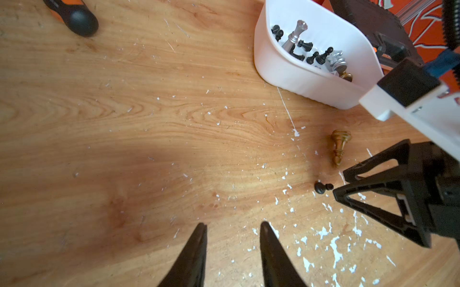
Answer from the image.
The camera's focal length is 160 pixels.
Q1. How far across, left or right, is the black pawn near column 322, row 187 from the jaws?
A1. right by 5.0 inches

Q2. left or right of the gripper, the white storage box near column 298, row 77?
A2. right

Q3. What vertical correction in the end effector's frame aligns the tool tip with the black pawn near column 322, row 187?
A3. down by 2.9 inches

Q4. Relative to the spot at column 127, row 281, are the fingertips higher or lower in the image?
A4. higher

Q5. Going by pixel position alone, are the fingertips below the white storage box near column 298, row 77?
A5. yes

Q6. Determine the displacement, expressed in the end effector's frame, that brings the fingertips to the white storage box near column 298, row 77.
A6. right by 3.9 inches; up by 2.2 inches; forward by 7.6 inches

